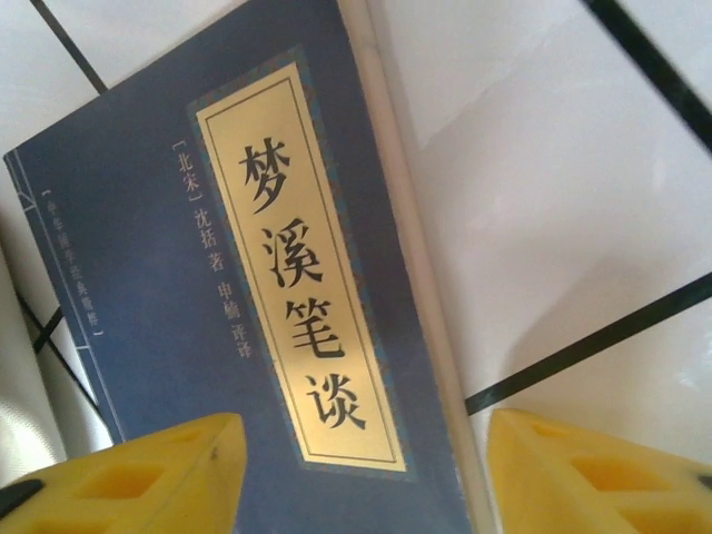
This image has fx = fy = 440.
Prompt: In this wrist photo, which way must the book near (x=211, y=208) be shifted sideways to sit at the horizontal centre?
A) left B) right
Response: B)

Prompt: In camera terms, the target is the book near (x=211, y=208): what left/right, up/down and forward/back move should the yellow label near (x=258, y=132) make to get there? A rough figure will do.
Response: left by 15 mm; down by 16 mm; forward by 12 mm

